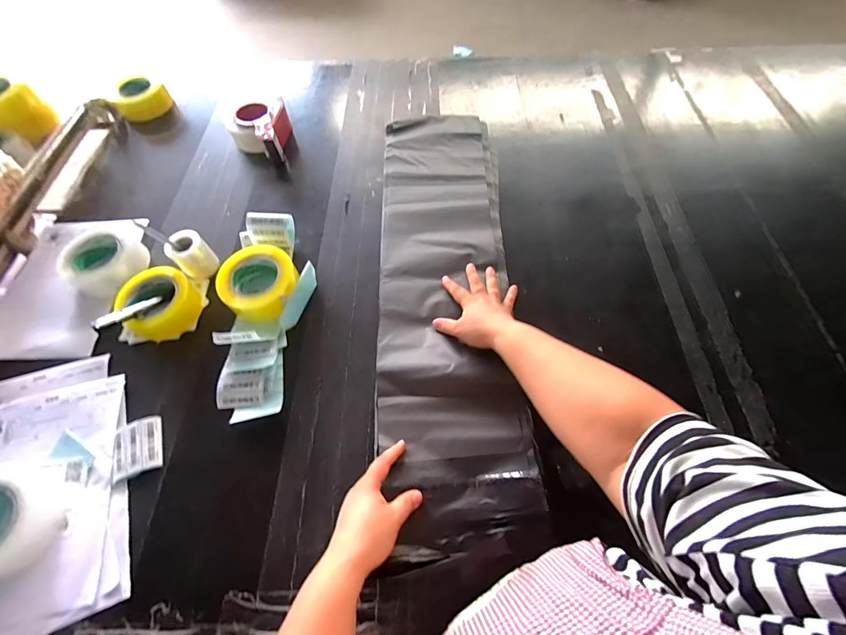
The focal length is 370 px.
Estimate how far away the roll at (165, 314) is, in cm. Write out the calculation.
Opposite edges: (113, 304), (207, 304)
Real span ~ 15.6 cm
Span in the image = 207 - 113 = 94 px
Distance from the camera = focal length * real span / span in the image = 370 * 15.6 / 94 = 61.4 cm
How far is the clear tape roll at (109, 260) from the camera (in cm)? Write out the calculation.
Opposite edges: (57, 262), (150, 262)
Real span ~ 16.6 cm
Span in the image = 150 - 57 = 93 px
Distance from the camera = focal length * real span / span in the image = 370 * 16.6 / 93 = 66.0 cm
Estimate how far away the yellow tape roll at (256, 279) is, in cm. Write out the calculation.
Opposite edges: (214, 280), (297, 280)
Real span ~ 14.0 cm
Span in the image = 297 - 214 = 83 px
Distance from the camera = focal length * real span / span in the image = 370 * 14.0 / 83 = 62.4 cm
